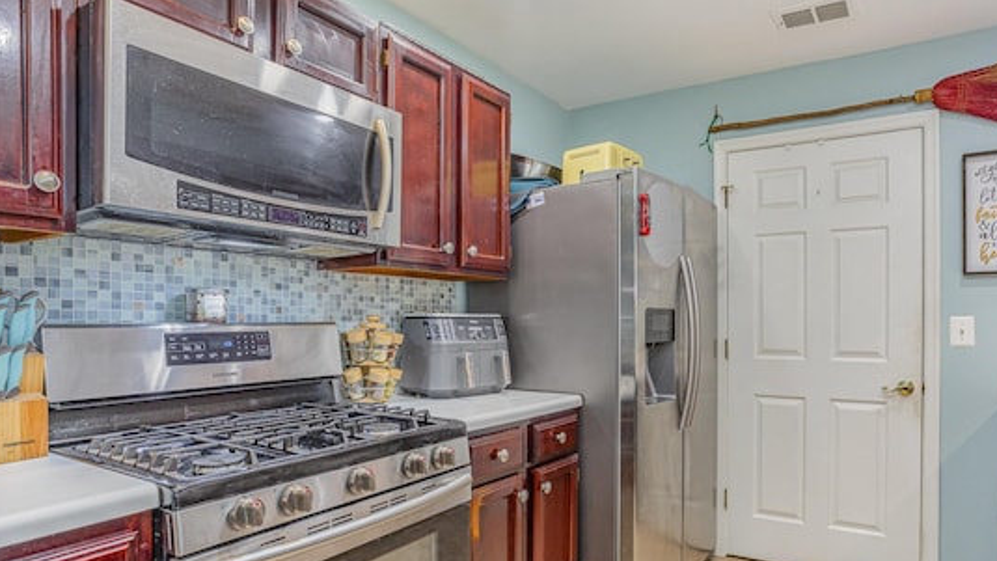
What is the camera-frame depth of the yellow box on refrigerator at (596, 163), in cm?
280.7
